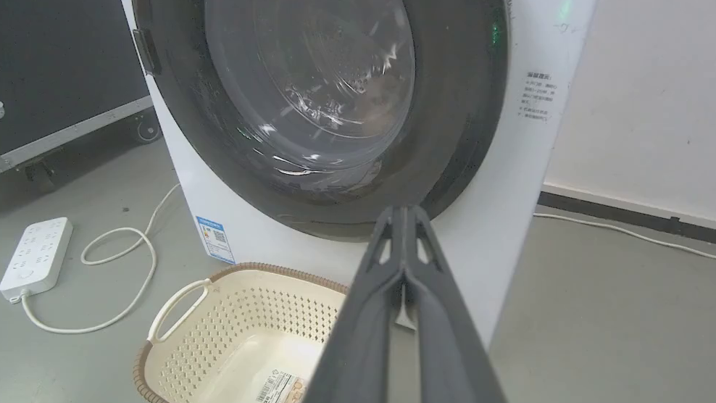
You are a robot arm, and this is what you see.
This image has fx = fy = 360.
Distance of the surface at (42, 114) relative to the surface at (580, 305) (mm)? Between the surface at (580, 305) and the surface at (42, 114), the distance is 1407 millimeters.
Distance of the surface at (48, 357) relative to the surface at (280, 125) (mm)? Between the surface at (280, 125) and the surface at (48, 357), the distance is 594 millimeters.
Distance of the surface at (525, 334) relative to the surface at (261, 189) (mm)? Between the surface at (261, 189) and the surface at (525, 334), the distance is 546 millimeters.
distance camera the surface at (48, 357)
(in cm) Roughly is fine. Looking through the camera, the surface at (48, 357) is about 66 centimeters away.
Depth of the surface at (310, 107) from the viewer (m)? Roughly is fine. From where the picture was taken, the surface at (310, 107) is about 0.52 meters away.
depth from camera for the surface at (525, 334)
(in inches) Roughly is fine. The estimated depth of the surface at (525, 334) from the camera is 25 inches.
